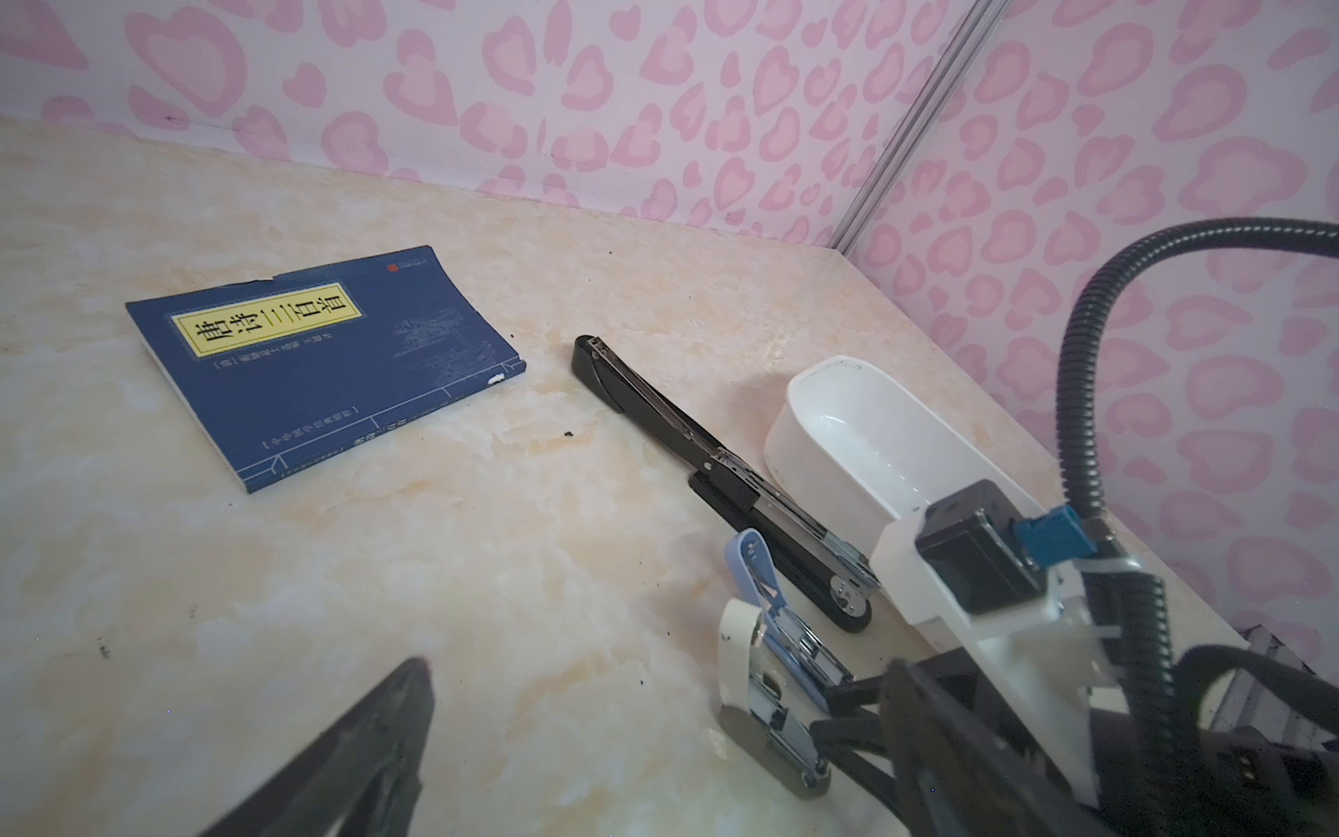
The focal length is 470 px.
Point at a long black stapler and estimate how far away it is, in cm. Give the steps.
Position in the image: (820, 562)
Edges: (576, 339), (869, 607)
Span in the image = sqrt((869 - 576)**2 + (607 - 339)**2) = 397 px
Actual span ~ 28.5 cm
Depth = focal length * actual span / span in the image = 470 * 28.5 / 397 = 33.7 cm
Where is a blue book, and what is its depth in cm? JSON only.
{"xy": [304, 361], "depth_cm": 28.9}
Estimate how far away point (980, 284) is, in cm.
73.4
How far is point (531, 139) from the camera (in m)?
0.56
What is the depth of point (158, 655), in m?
0.19
